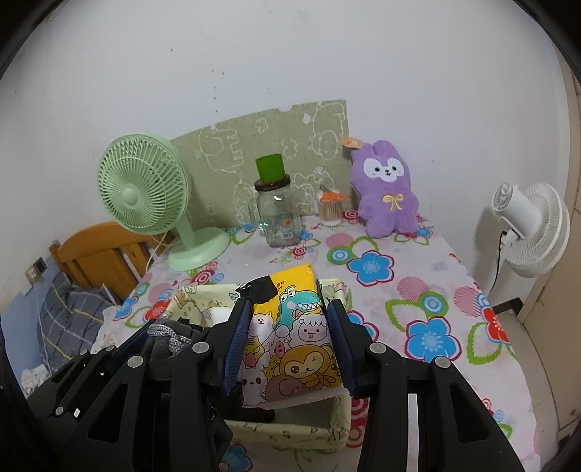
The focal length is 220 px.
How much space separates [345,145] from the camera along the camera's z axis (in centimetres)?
45.7

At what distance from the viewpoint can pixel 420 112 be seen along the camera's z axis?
405mm

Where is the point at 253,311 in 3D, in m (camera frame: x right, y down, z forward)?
(-0.019, 0.034, 0.117)

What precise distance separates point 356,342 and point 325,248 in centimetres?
36.5

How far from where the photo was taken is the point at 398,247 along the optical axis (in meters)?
0.395

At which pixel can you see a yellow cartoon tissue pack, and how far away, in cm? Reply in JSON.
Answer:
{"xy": [291, 338], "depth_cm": 9.9}

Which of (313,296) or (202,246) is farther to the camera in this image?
(202,246)

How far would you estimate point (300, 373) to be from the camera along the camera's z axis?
8.8 centimetres

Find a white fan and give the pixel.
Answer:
(534, 229)

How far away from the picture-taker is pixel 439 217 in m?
0.552

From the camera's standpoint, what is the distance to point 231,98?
0.430 metres

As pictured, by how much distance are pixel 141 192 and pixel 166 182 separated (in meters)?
0.054

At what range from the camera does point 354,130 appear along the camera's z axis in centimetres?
45.8

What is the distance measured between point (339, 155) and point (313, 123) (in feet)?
0.326

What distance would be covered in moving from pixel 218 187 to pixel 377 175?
1.297 ft

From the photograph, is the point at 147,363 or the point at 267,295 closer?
the point at 147,363

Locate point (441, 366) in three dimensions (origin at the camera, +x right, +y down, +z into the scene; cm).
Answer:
(5.7, 4.4, 6.1)

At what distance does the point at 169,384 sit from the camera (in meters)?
0.062
